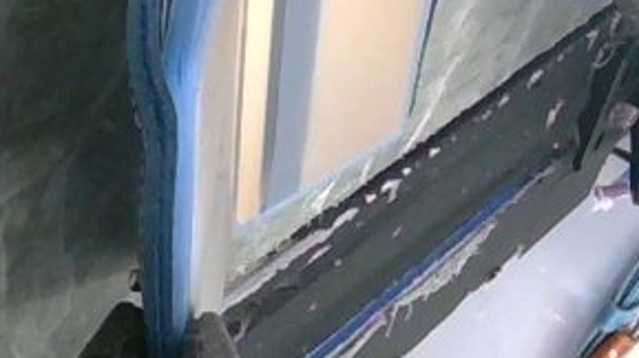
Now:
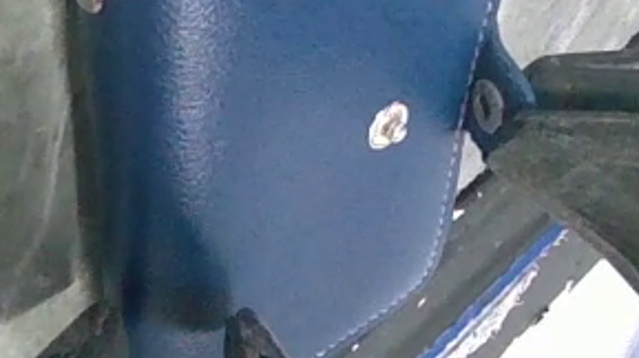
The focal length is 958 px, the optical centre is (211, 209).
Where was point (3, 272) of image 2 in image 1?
[81, 110]
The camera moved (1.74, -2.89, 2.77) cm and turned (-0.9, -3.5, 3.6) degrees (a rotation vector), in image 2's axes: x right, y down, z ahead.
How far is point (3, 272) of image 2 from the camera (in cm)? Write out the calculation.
Same point in image 1: (81, 110)
Lens distortion: small
Without the rotation = (81, 110) rotated by (0.9, 3.5, -3.6) degrees = (134, 102)
Parallax in y = 102 - 272 = -170 px
Pixels from centre = 102 - 209 = -107 px
Depth = (focal length · move down - pixels from centre · move ahead) / parallax = (958 · (-2.89) - (-107) · 2.77) / (-170) = (-2768.62 - (-296.39)) / (-170) = -2472.23 / (-170) = 14.5 cm
